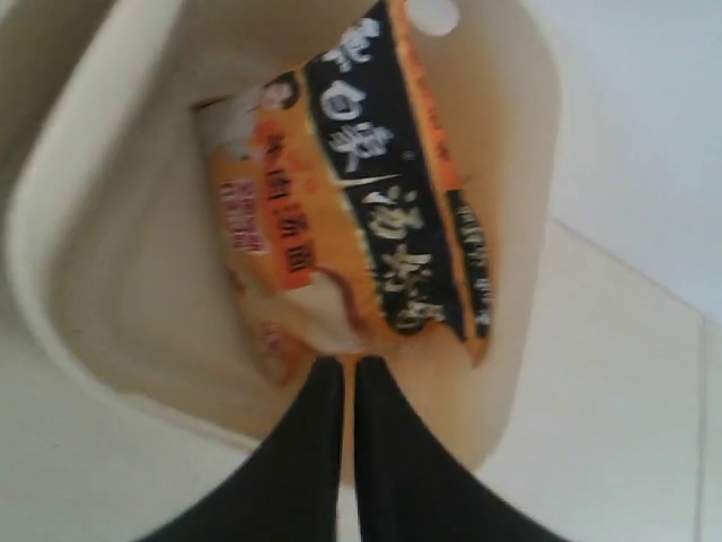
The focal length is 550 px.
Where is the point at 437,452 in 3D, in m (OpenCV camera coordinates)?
(0.011, 0.029, 0.081)

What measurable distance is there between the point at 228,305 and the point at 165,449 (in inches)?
3.16

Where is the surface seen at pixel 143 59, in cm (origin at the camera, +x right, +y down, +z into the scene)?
(-9.4, -8.2, 24.5)

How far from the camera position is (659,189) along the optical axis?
367 millimetres

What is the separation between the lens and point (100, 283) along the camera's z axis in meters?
0.289

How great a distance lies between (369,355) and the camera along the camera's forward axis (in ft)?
0.834

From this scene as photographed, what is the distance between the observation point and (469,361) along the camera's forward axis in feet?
0.743

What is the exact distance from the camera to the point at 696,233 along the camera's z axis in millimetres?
397

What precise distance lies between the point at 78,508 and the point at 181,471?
0.155 ft

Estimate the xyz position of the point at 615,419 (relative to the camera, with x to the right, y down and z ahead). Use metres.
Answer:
(0.195, 0.131, 0.429)

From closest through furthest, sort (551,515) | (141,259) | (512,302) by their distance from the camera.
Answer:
(512,302), (141,259), (551,515)

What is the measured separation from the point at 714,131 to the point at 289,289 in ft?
0.813

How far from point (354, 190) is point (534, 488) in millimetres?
256

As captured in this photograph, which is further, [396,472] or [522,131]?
[522,131]

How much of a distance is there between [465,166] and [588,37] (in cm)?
8.8

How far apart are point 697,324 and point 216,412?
43.0 cm

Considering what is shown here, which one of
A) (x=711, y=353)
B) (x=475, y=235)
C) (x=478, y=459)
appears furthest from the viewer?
(x=711, y=353)

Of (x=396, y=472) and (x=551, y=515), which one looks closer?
(x=396, y=472)

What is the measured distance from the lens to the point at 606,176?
1.228ft

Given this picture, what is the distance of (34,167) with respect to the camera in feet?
0.504

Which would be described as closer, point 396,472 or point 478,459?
point 396,472

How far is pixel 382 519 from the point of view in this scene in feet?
0.209

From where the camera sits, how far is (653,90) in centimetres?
29.8
